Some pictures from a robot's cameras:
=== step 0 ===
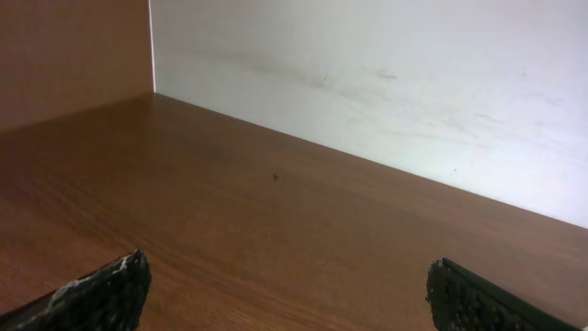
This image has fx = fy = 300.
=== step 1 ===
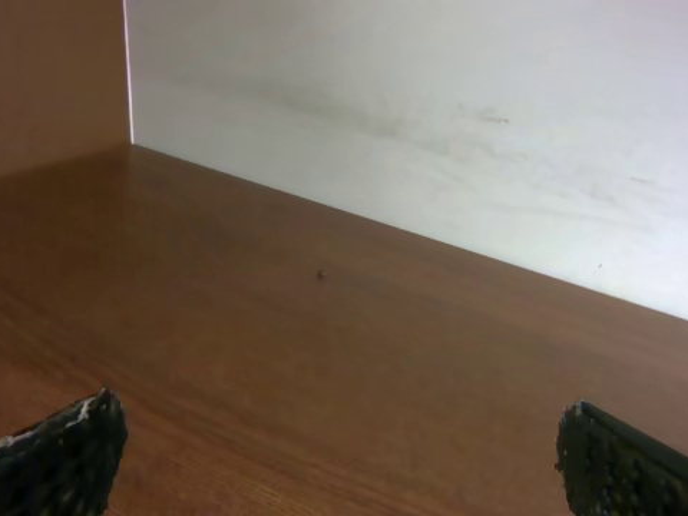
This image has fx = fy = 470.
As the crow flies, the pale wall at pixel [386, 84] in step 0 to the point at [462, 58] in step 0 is 13.1 cm.
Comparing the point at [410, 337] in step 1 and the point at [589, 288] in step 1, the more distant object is the point at [589, 288] in step 1.
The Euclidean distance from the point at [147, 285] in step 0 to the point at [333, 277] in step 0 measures 26.5 cm.
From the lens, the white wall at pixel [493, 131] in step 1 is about 55.9 cm away.
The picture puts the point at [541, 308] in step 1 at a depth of 51.7 cm.
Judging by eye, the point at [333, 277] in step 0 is 32.8 cm from the camera.
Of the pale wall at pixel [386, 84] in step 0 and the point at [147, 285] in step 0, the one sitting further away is the pale wall at pixel [386, 84] in step 0.
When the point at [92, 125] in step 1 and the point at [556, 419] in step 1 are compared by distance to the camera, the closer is the point at [556, 419] in step 1.
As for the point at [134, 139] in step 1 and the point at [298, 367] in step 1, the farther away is the point at [134, 139] in step 1.
